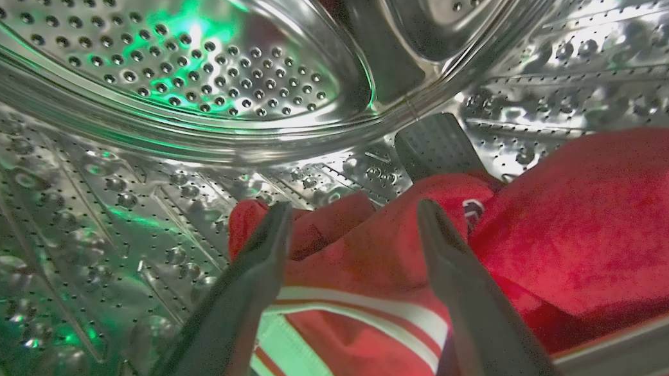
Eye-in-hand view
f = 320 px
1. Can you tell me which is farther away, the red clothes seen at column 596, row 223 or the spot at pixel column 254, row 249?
red clothes seen at column 596, row 223
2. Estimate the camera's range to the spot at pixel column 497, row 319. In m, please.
0.062
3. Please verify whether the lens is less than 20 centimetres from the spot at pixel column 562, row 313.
Yes
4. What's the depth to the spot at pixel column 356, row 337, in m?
0.127
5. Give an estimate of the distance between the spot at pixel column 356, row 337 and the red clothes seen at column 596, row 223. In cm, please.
11.1
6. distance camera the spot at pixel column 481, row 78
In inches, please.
12.4
